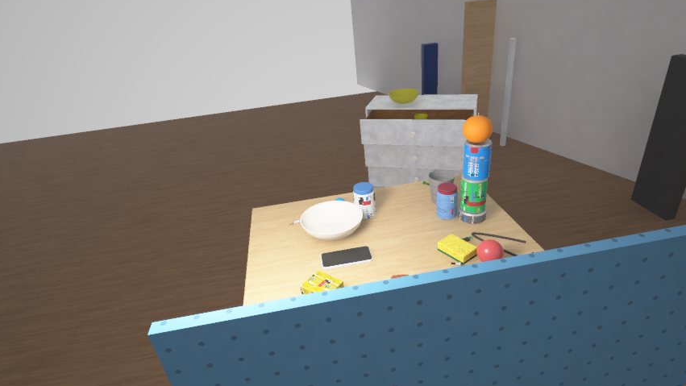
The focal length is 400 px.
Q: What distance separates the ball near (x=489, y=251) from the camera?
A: That's 3.3 ft.
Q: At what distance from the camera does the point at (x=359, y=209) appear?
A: Depth: 4.1 ft.
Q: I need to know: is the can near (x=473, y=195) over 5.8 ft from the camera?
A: no
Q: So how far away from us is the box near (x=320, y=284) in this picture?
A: Roughly 3.3 ft.
